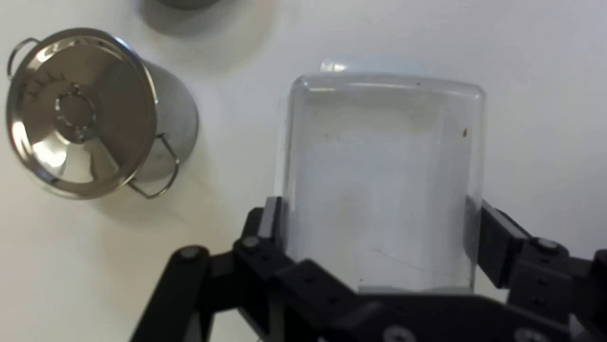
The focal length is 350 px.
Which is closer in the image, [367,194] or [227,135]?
[367,194]

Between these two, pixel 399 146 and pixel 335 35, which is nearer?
pixel 399 146

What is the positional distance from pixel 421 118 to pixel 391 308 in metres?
0.143

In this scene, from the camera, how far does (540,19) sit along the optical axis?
0.742ft

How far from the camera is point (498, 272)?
0.134 m

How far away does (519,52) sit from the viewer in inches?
9.00

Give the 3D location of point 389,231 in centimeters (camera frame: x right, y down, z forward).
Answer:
(5.0, 3.5, 20.8)

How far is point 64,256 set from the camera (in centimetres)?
28.0

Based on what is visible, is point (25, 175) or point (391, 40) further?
point (25, 175)

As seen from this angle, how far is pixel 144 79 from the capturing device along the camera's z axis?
19.8 cm

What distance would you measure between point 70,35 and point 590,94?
1.052ft

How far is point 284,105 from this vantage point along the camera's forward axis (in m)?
0.251

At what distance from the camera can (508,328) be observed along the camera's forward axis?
0.076 m

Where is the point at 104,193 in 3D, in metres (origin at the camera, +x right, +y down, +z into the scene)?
(-0.116, 0.012, 0.201)

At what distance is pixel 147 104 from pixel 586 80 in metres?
0.272

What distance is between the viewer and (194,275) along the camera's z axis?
0.325 feet

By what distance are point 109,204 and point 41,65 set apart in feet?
0.368

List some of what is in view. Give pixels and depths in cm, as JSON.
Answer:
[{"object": "container", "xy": [386, 156], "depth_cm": 20.7}]
